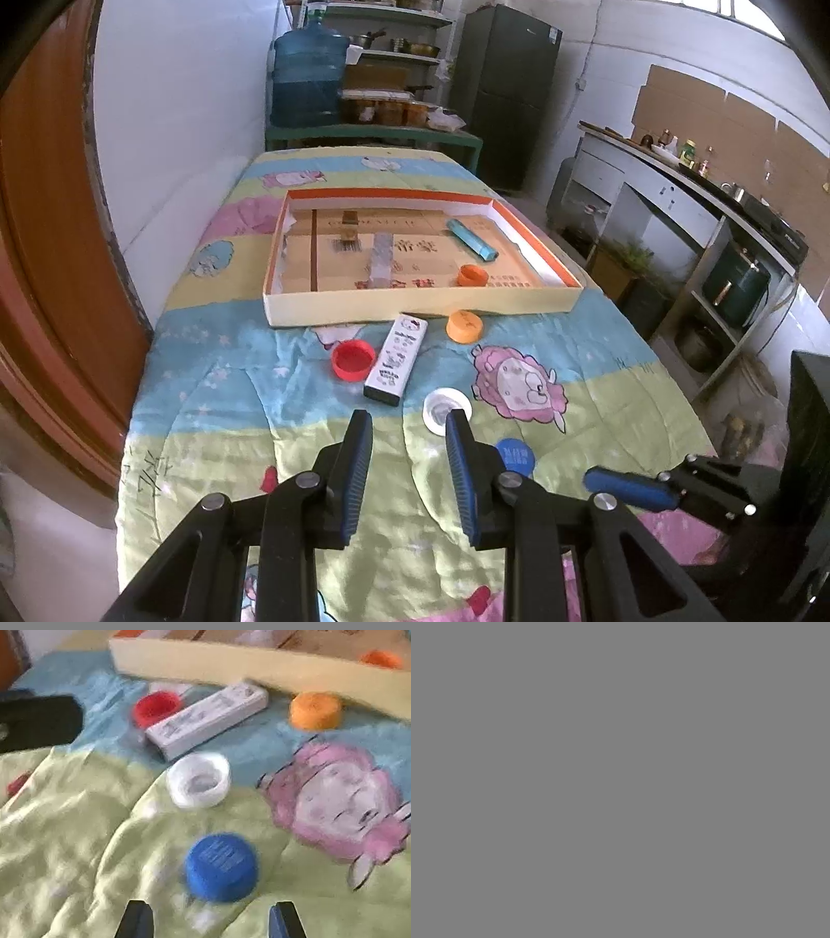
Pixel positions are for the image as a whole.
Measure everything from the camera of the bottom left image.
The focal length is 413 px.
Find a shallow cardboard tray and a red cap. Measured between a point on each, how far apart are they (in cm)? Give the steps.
Shallow cardboard tray: pixel (314, 672), depth ≈ 23.7 cm
Red cap: pixel (157, 707), depth ≈ 25.9 cm
Offset in the image plane ≈ 9.9 cm
Depth offset = 25.9 - 23.7 = 2.2 cm
Total distance = √(offset in the image plane² + depth offset²) = √(9.9² + 2.2²) = 10.1 cm
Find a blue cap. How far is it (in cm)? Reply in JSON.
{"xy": [221, 867], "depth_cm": 16.4}
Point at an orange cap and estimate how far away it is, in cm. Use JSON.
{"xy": [314, 709], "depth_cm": 22.9}
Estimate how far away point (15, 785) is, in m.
0.234
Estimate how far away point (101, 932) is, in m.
0.164
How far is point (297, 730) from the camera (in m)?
0.235
